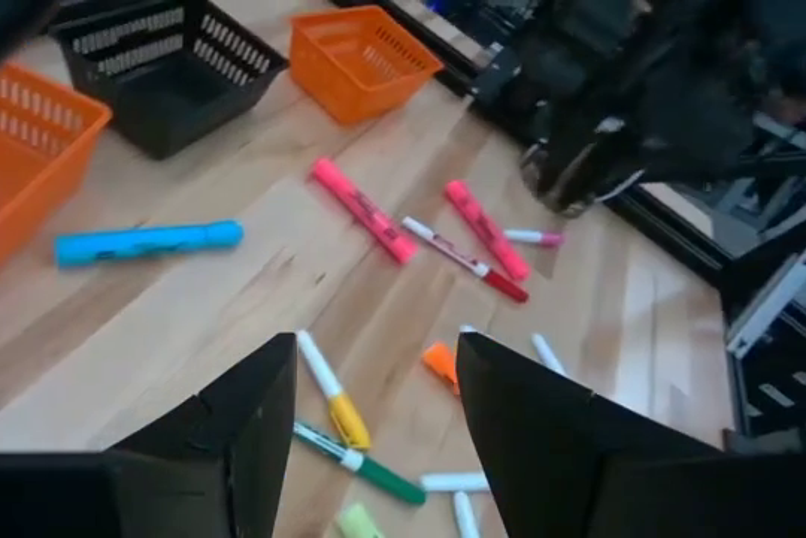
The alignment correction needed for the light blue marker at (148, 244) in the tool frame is 0.13 m left and 0.03 m down.
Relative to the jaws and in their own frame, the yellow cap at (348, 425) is 0.00 m left, 0.14 m down and 0.16 m forward.
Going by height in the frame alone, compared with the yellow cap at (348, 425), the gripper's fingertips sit higher.
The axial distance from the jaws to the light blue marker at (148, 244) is 0.20 m.
